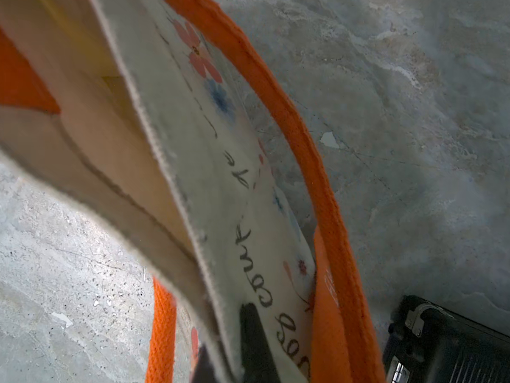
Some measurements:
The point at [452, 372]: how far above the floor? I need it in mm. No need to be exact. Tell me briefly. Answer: Its height is 60 millimetres.
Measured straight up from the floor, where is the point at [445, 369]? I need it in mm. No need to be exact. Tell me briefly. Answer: Its height is 60 millimetres.
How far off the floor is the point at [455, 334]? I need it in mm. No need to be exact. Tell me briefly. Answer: Its height is 59 millimetres.
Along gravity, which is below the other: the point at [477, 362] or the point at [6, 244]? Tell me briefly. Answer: The point at [6, 244] is lower.
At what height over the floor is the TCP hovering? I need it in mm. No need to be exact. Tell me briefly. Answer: The drop is 201 millimetres.
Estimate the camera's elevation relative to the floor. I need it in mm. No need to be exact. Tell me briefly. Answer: It's 298 millimetres up.
